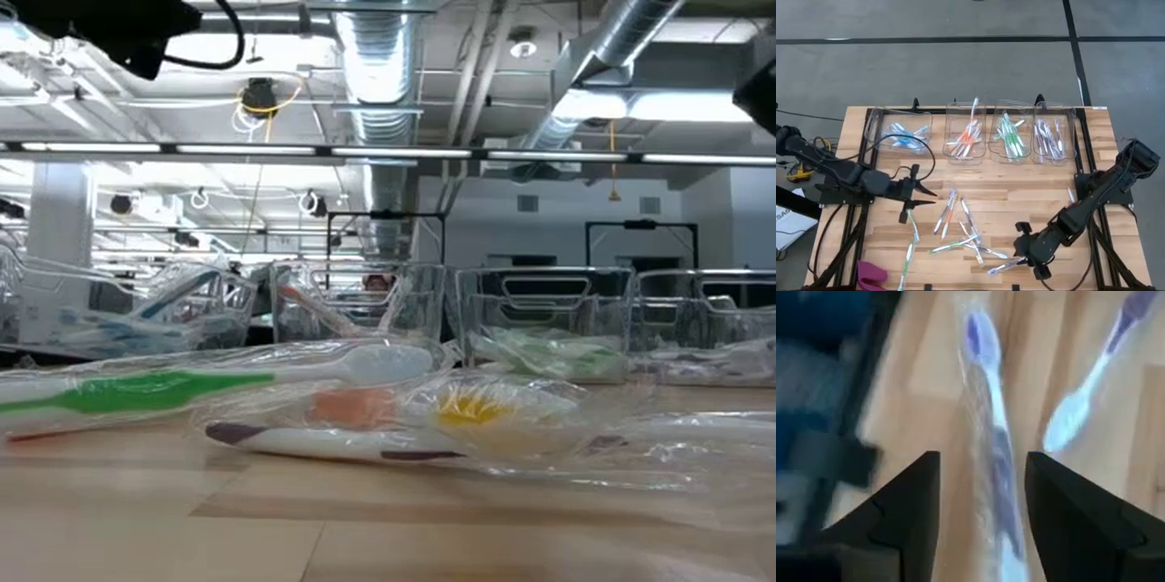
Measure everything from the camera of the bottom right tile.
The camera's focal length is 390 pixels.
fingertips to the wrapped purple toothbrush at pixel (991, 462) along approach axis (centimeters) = 7.3
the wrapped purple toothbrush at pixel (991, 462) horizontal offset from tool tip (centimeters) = right 1.1
